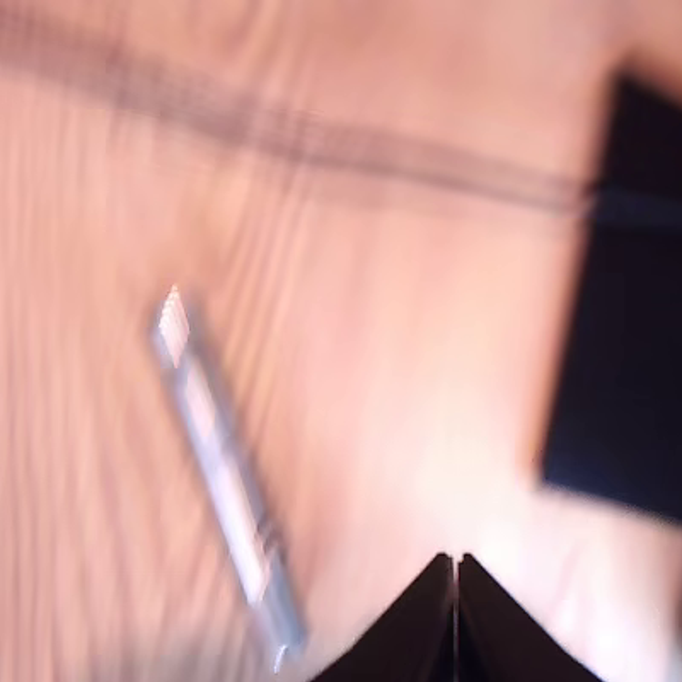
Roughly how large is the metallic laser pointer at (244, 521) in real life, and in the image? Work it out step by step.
Real size ≈ 11.7 cm
Opposite edges: (164, 301), (292, 651)
Apparent size = √((292 − 164)² + (651 − 301)²) = 373 px
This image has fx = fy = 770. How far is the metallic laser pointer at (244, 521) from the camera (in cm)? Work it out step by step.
Depth = focal length × real size ÷ apparent size = 770 × 11.7 ÷ 373 = 24.2 cm
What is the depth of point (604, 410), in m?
0.305
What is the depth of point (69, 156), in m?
0.221
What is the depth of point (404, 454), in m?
0.269
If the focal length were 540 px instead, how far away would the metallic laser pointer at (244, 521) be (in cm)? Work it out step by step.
Depth = focal length × real size ÷ apparent size = 540 × 11.7 ÷ 373 = 16.9 cm
